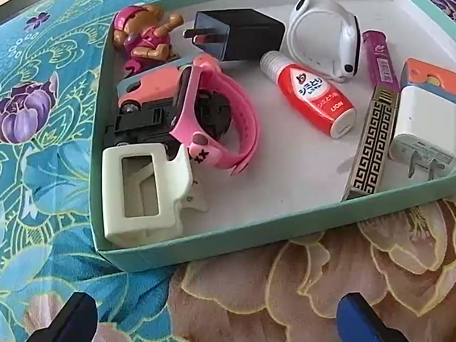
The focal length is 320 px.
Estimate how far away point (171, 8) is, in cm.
24.7
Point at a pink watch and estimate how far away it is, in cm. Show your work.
Pixel: (205, 75)
Edge pixels: (179, 83), (250, 159)
Size in pixels = √((250 - 179)² + (159 - 83)²) = 104 px
Actual size ≈ 5.6 cm
Distance = focal length × actual size / size in pixels = 320 × 5.6 / 104 = 17.2 cm
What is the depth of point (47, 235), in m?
0.18
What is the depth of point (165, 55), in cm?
21.0
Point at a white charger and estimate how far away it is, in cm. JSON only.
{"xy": [428, 124], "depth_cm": 14.2}
